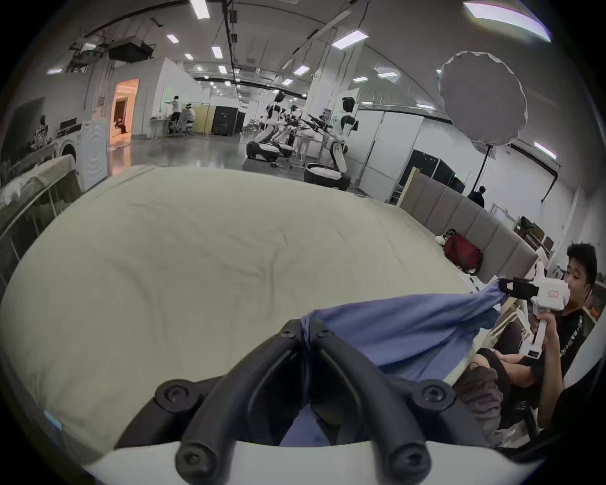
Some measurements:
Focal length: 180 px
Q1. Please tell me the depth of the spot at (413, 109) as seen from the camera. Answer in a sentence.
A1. The spot at (413, 109) appears at a camera distance of 578.5 centimetres.

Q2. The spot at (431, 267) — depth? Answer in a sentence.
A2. From the viewpoint of this photo, the spot at (431, 267) is 61.9 centimetres away.

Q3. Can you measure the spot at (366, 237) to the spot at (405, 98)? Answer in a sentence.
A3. The vector from the spot at (366, 237) to the spot at (405, 98) has a length of 969.7 centimetres.

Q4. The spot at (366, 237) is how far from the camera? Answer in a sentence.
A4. From the lens, the spot at (366, 237) is about 64.9 centimetres away.

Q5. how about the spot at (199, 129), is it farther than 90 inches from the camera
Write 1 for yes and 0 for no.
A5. 1

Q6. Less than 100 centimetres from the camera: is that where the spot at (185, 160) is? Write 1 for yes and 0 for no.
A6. 0

